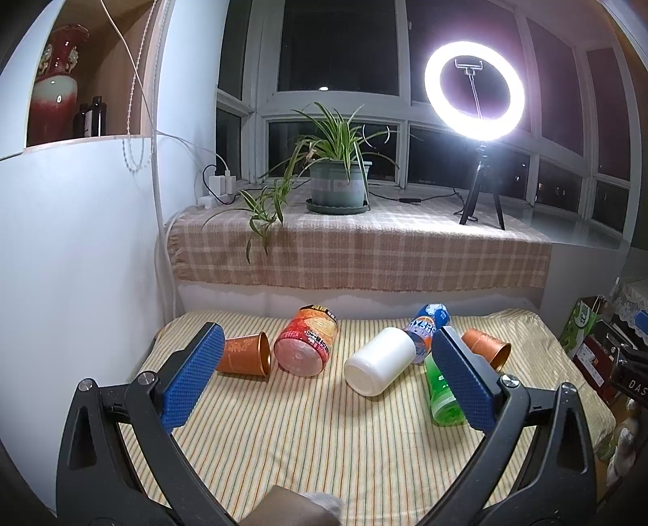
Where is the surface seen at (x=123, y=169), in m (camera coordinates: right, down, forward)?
(-0.367, -0.158, 0.322)

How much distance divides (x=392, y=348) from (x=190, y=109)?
697 millimetres

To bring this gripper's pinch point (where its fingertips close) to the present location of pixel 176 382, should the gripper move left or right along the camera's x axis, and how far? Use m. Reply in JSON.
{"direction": "left", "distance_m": 0.051}

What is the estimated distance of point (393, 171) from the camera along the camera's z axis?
3.784 ft

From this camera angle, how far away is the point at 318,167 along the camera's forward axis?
1.700ft

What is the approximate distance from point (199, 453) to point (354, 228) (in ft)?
1.46

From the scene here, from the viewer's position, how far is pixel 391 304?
0.52 m

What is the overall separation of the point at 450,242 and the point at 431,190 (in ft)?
2.62

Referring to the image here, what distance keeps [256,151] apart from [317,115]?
330 millimetres

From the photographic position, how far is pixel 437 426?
259 millimetres

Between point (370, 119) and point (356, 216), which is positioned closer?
point (356, 216)

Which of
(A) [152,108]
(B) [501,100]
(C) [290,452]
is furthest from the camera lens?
(B) [501,100]

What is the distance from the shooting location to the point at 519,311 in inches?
19.14

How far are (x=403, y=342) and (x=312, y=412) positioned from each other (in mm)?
167

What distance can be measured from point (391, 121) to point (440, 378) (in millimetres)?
1101

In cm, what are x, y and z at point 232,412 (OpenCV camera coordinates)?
(-13.1, 22.0, 28.4)

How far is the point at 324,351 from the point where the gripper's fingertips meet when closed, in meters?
0.23

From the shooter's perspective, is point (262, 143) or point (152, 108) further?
point (262, 143)

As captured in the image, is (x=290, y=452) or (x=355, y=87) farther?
(x=355, y=87)

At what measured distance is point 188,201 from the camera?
562 millimetres

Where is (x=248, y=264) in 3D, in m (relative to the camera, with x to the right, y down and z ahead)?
(-0.155, 0.016, 0.485)

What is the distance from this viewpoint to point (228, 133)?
934 mm

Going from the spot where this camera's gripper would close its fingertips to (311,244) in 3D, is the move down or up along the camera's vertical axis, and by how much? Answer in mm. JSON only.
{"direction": "up", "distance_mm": 57}

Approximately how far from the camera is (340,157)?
498mm

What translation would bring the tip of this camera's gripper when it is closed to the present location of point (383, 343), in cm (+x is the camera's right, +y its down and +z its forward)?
(8.4, 9.1, 20.7)

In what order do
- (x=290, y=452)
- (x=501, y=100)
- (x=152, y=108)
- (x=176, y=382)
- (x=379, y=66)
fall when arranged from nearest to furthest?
(x=176, y=382) → (x=290, y=452) → (x=152, y=108) → (x=501, y=100) → (x=379, y=66)

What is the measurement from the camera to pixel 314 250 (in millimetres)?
469
